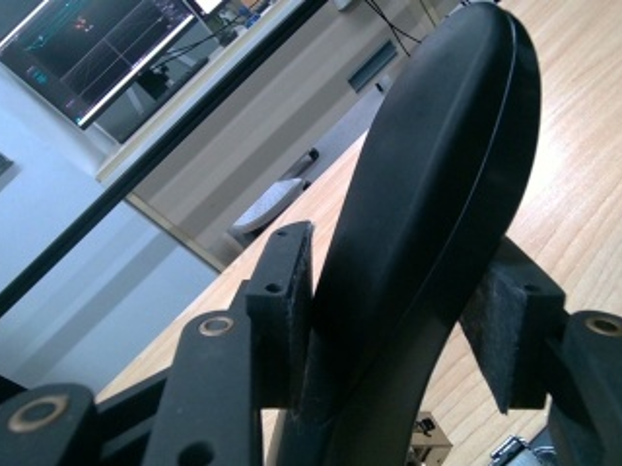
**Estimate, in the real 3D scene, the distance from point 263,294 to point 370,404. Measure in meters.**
Looks like 0.031 m.

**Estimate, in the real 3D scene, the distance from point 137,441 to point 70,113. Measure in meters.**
Looks like 1.862 m.

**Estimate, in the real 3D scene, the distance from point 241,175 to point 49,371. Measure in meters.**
Looks like 0.896 m.

